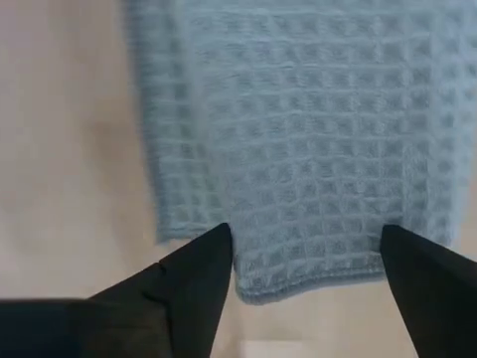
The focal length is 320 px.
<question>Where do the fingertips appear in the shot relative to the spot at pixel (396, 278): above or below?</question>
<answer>The fingertips appear above the spot at pixel (396, 278) in the shot.</answer>
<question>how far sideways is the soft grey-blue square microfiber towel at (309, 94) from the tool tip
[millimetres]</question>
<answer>The left/right gap between the gripper fingers and the soft grey-blue square microfiber towel measures 3 millimeters to the left.</answer>
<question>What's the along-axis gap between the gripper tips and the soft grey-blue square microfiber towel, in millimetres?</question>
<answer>The along-axis distance from the fingertips to the soft grey-blue square microfiber towel works out to 7 millimeters.</answer>
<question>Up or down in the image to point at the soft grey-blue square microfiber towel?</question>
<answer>In the camera picture, the vertical way to aim at the soft grey-blue square microfiber towel is up.</answer>
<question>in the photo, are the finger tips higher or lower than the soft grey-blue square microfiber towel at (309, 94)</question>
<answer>The finger tips are lower in the photo.</answer>
